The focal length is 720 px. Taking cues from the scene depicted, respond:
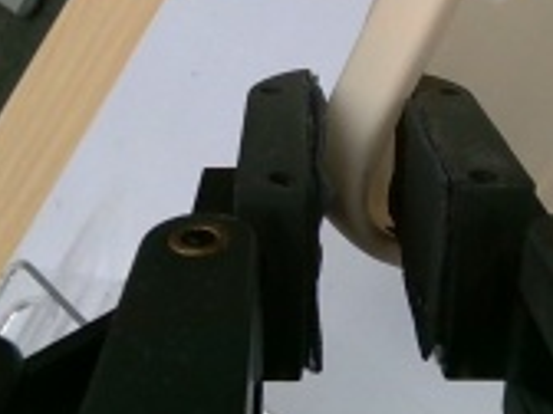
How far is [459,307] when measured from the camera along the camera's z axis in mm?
84

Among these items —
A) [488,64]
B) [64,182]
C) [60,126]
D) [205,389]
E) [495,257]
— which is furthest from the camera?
[60,126]

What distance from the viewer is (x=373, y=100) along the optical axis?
9.8 cm

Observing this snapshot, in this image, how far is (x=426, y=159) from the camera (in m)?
0.09

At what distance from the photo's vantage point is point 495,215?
3.11 inches

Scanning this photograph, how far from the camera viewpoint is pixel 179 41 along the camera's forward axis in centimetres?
41.4

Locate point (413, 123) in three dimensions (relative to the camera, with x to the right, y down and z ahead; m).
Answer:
(0.018, -0.011, 0.093)

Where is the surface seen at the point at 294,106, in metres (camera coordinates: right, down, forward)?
(0.003, -0.014, 0.100)

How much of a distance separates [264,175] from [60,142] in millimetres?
410

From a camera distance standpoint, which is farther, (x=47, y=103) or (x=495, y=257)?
(x=47, y=103)

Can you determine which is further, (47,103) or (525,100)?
(47,103)

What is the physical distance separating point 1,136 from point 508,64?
444 millimetres

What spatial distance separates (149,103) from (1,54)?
44.37 inches

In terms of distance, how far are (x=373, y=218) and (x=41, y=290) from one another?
0.36m

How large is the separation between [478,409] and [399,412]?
0.04 meters

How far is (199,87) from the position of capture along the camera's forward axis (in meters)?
0.40

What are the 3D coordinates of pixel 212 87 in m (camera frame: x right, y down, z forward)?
(-0.036, -0.068, 0.398)

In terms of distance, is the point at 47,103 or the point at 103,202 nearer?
the point at 103,202

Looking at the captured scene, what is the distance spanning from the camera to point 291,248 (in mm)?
84

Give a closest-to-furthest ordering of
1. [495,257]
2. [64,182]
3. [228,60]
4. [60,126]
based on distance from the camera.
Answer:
[495,257] → [228,60] → [64,182] → [60,126]

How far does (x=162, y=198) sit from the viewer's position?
15.74 inches

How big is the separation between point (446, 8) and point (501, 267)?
0.116 feet

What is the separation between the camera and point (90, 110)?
18.25 inches
